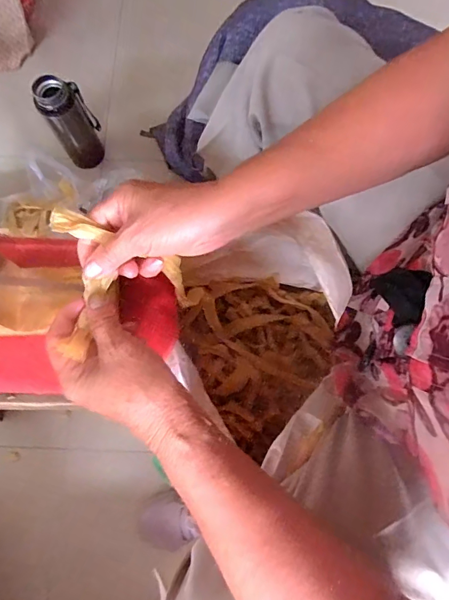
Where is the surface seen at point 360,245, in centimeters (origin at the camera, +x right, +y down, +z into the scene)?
(16.3, -6.6, 49.2)

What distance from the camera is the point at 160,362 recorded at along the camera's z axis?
303 mm

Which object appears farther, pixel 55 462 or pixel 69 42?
pixel 69 42

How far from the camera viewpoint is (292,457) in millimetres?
452

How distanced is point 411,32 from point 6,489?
3.370 ft

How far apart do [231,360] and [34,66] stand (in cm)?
83.2

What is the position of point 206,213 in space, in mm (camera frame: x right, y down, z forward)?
(-13, -63, 299)

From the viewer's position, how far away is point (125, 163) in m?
0.94

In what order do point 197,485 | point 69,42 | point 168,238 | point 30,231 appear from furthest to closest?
point 69,42, point 30,231, point 168,238, point 197,485

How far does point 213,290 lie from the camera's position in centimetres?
68.8

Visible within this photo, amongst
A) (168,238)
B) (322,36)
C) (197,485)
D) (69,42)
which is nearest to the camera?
(197,485)

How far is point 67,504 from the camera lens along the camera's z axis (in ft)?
2.62

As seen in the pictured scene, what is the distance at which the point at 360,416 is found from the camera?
39.8 cm

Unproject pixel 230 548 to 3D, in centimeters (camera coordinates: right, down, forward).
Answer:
(0.4, 15.9, 26.9)

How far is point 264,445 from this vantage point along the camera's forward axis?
67.9 cm

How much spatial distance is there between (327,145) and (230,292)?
40.6 centimetres

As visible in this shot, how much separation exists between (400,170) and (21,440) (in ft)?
2.54

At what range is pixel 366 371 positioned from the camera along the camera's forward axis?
15.90 inches

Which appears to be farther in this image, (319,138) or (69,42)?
(69,42)

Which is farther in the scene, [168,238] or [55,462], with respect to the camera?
[55,462]

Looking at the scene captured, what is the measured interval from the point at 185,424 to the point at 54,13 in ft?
3.42

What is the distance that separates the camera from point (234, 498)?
0.901ft

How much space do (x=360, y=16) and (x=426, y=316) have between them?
0.56m
